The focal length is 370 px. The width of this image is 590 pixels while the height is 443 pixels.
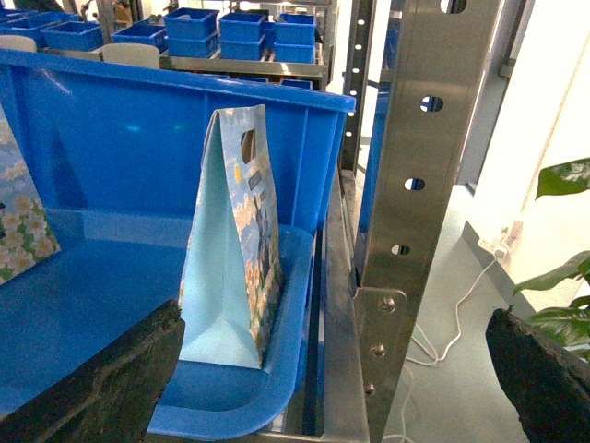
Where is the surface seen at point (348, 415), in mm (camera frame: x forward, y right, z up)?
(189, 24, -95)

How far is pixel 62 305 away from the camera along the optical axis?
0.295 m

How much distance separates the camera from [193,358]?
23.7 cm

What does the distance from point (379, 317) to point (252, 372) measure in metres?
0.109

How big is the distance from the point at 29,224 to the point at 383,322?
1.056 feet

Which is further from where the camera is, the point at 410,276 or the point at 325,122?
the point at 325,122

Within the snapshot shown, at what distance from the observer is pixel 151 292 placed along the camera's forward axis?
1.064ft

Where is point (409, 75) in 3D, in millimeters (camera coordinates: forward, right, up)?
(203, 59, 85)

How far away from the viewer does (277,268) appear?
320 mm

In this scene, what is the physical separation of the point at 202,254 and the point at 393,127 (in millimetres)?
133

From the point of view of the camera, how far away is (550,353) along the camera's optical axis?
0.267 ft

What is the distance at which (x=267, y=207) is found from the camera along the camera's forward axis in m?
0.285

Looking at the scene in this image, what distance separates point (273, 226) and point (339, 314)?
91mm

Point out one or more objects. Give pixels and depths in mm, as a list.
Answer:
- steel post (424, 185): 235 mm
- standing bag (230, 241): 216 mm

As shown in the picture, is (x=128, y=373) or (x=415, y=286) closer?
(x=128, y=373)

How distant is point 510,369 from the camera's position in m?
0.088

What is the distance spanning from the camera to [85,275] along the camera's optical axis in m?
0.334

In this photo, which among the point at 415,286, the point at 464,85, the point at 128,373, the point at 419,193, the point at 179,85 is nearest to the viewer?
the point at 128,373
